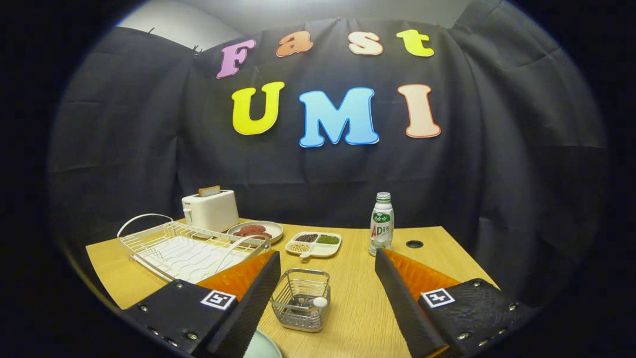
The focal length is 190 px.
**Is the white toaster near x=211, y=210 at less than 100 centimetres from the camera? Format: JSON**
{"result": true}

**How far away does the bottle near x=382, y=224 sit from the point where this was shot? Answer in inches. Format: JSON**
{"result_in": 17.1}

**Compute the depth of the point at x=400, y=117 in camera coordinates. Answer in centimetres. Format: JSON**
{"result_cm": 73.5}

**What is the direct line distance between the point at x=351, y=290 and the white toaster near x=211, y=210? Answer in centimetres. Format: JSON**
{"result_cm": 52.8}

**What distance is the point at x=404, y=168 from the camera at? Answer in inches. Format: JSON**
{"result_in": 29.2}

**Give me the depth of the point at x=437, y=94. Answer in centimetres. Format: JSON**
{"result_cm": 68.1}

